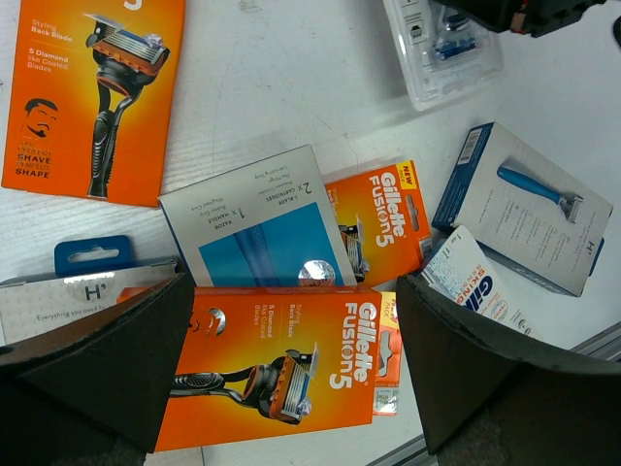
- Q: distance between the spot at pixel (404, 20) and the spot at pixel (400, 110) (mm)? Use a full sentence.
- The spot at pixel (404, 20) and the spot at pixel (400, 110) are 81 mm apart.
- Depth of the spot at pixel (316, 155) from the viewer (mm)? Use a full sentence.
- The distance from the camera to the spot at pixel (316, 155) is 342 mm.
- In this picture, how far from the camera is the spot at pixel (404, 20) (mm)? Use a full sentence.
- From the lens, the spot at pixel (404, 20) is about 305 mm away.
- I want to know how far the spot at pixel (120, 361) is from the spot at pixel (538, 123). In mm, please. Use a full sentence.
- The spot at pixel (120, 361) and the spot at pixel (538, 123) sit about 474 mm from each other.
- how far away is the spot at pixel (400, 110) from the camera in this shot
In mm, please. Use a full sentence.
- From where the picture was taken, the spot at pixel (400, 110) is about 366 mm away.
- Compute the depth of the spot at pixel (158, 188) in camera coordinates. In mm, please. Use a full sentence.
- The spot at pixel (158, 188) is at a depth of 279 mm.
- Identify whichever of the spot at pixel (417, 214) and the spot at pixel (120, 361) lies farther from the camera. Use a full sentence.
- Of the spot at pixel (417, 214) and the spot at pixel (120, 361), the more distant from the viewpoint is the spot at pixel (417, 214).
